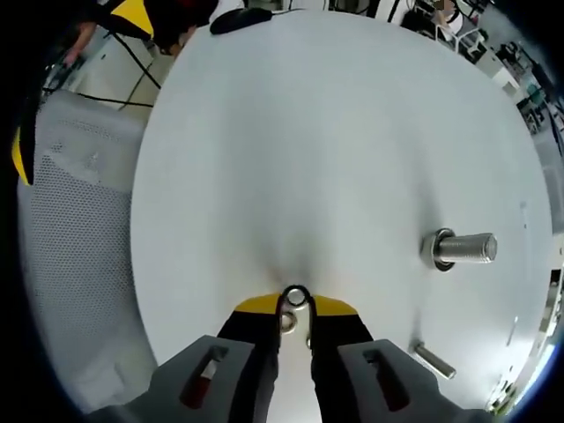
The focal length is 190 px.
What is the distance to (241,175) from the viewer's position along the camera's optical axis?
137mm

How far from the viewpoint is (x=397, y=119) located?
143 millimetres

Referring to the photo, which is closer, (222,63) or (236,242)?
(236,242)

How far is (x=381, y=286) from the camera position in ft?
0.396

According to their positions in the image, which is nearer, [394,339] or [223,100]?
[394,339]

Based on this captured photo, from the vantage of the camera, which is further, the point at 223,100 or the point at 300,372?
the point at 223,100

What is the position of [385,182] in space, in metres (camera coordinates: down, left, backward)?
(-0.026, -0.077, -0.133)

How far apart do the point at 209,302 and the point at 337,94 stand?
0.700 feet

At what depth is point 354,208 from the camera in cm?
13.1

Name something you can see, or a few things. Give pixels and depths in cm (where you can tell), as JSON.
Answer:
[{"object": "thin silver metal washer", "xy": [296, 300], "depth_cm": 12.1}, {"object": "slim small upright bolt", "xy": [434, 359]}, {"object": "large upright silver bolt", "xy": [464, 248]}]

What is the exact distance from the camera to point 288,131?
14.2 centimetres

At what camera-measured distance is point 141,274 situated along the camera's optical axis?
127 millimetres

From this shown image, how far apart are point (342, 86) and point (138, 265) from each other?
0.264 meters

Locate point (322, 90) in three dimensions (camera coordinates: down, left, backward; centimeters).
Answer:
(-12.1, -3.2, -15.0)

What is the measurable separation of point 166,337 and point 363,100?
0.966 ft

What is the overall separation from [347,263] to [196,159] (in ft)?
0.485

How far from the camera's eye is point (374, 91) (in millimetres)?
150

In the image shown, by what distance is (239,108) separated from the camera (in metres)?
0.148
